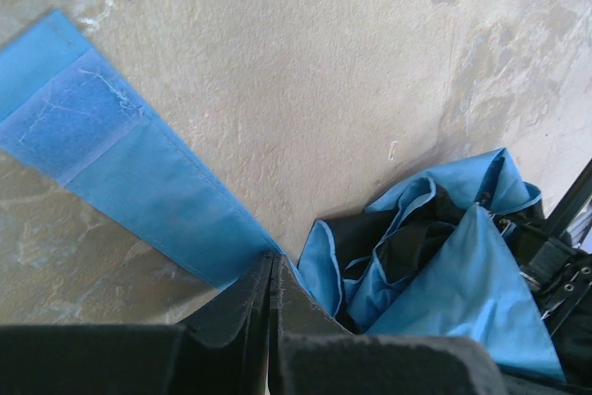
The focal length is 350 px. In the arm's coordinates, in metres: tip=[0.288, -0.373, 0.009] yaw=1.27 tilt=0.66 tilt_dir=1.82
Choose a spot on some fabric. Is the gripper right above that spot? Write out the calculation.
Fabric: at (46, 100)
Where the gripper would land: (269, 256)
Gap right in the image ≈ -0.062 m
Gap up in the image ≈ 0.074 m
Image right, in the arm's axes = (cos(yaw), sin(yaw)) = (cos(1.27), sin(1.27)) = (0.296, 0.955)
Image up, in the arm's axes = (-sin(yaw), cos(yaw)) = (-0.955, 0.296)
Move = gap right × image right + gap up × image up = -0.062 × (0.296, 0.955) + 0.074 × (-0.955, 0.296) = (-0.089, -0.037) m
New position = tip + move = (0.288, -0.373) + (-0.089, -0.037) = (0.199, -0.410) m
Distance to move = √((-0.089)² + (-0.037)²) = 0.096 m
Lined up (within 0.02 m)? 0.096 ≥ 0.02, so no
